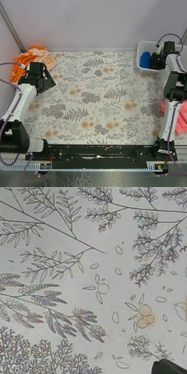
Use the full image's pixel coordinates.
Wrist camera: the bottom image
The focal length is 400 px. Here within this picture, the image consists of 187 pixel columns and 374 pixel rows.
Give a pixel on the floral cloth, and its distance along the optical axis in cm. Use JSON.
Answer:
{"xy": [38, 230], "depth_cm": 27.2}

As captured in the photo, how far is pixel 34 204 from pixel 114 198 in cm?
5.5

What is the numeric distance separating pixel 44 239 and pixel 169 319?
0.371 feet

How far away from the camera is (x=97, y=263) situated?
11.25 inches

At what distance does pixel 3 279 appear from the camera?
27.1 centimetres

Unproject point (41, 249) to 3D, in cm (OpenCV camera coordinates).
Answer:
(-3.7, -2.1, 27.5)

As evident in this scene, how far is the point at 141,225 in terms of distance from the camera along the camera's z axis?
28.9cm

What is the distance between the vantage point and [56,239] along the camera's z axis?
276mm

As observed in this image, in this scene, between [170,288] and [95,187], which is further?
[170,288]

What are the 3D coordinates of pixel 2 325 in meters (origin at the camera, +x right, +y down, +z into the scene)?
(-0.066, 0.033, 0.277)

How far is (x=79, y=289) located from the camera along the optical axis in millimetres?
286

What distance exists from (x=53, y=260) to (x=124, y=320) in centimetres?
7.0

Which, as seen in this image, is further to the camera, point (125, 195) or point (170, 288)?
point (170, 288)

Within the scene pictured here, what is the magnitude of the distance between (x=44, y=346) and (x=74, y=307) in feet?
0.120

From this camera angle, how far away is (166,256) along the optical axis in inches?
11.71

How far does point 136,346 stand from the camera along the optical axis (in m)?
0.304

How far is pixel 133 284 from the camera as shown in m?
0.295
